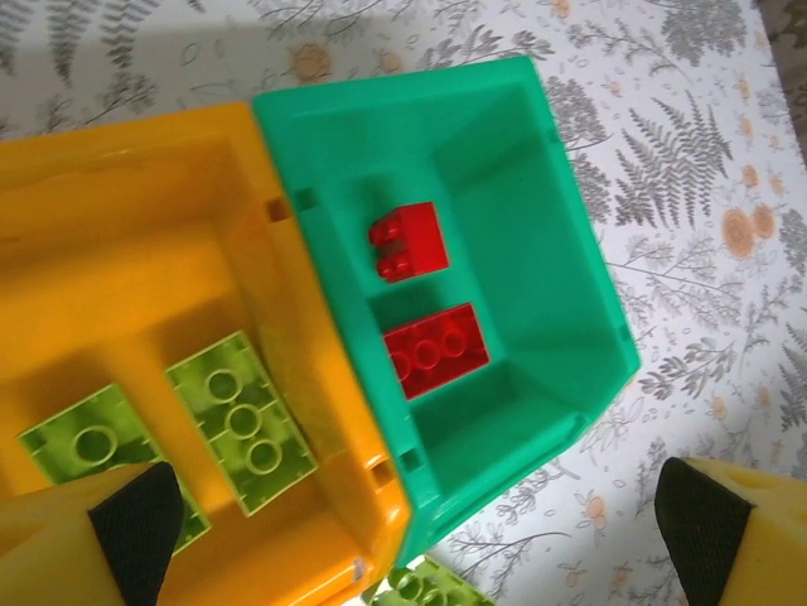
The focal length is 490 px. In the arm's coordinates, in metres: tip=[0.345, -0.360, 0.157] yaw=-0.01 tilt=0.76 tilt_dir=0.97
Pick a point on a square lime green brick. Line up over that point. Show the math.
Square lime green brick: pixel (256, 442)
Spot straight below the gripper: (281, 431)
Error right in the image ≈ -0.009 m
Error up in the image ≈ -0.004 m
Image right, in the arm's axes = (cos(yaw), sin(yaw)) = (cos(-0.01), sin(-0.01)) = (1.000, -0.010)
Image up, in the arm's axes = (-sin(yaw), cos(yaw)) = (0.010, 1.000)
Move = error right × image right + error up × image up = -0.009 × (1.000, -0.010) + (-0.004) × (0.010, 1.000) = (-0.009, -0.004) m
Goal = tip + move = (0.345, -0.360) + (-0.009, -0.004) = (0.336, -0.364) m
Length of the move = √((-0.009)² + (-0.004)²) = 0.010 m
Lined up before moving (within 0.02 m)? 0.010 < 0.02, so yes
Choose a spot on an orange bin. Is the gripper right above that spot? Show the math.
Orange bin: pixel (153, 245)
Spot straight below the gripper: (281, 431)
Error right in the image ≈ -0.050 m
Error up in the image ≈ 0.075 m
Image right, in the arm's axes = (cos(yaw), sin(yaw)) = (cos(-0.01), sin(-0.01)) = (1.000, -0.010)
Image up, in the arm's axes = (-sin(yaw), cos(yaw)) = (0.010, 1.000)
Move = error right × image right + error up × image up = -0.050 × (1.000, -0.010) + 0.075 × (0.010, 1.000) = (-0.049, 0.075) m
Goal = tip + move = (0.345, -0.360) + (-0.049, 0.075) = (0.296, -0.285) m
Length of the move = √((-0.049)² + 0.075²) = 0.090 m
Lined up (within 0.02 m)? 0.090 ≥ 0.02, so no
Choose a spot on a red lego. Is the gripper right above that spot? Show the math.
Red lego: pixel (438, 347)
Spot straight below the gripper: (281, 431)
Error right in the image ≈ 0.072 m
Error up in the image ≈ 0.035 m
Image right, in the arm's axes = (cos(yaw), sin(yaw)) = (cos(-0.01), sin(-0.01)) = (1.000, -0.010)
Image up, in the arm's axes = (-sin(yaw), cos(yaw)) = (0.010, 1.000)
Move = error right × image right + error up × image up = 0.072 × (1.000, -0.010) + 0.035 × (0.010, 1.000) = (0.072, 0.034) m
Goal = tip + move = (0.345, -0.360) + (0.072, 0.034) = (0.417, -0.326) m
Length of the move = √(0.072² + 0.034²) = 0.080 m
Lined up (within 0.02 m)? 0.080 ≥ 0.02, so no
